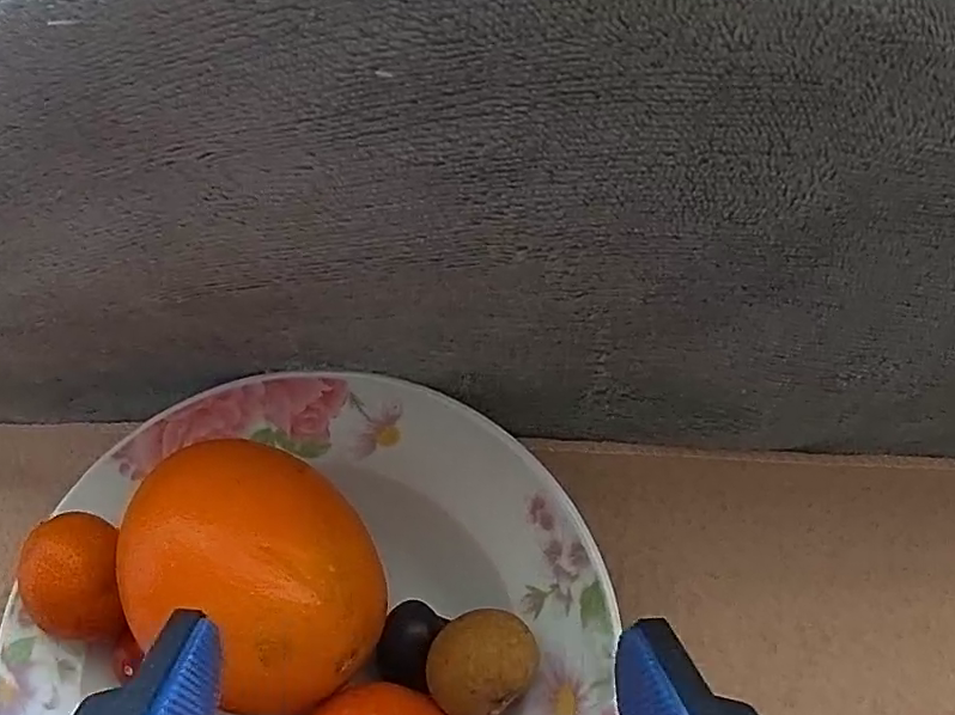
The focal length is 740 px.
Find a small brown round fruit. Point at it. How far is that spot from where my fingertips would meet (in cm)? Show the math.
Where the fingertips would meet: at (418, 640), depth ≈ 12.9 cm
Small brown round fruit: at (484, 657), depth ≈ 16.1 cm
Forward = object depth - fingertip depth = 16.1 - 12.9 = 3.2 cm
Right of the fingertips ≈ 1.5 cm
Down from the fingertips ≈ 1.3 cm
Straight-line distance = sqrt(forward^2 + right^2 + down^2) = sqrt(3.2^2 + 1.5^2 + 1.3^2) = 3.8 cm
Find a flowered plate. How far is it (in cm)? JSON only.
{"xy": [464, 511], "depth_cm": 19.3}
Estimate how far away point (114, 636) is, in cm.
18.8
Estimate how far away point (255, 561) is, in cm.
15.3
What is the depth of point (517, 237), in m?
0.13
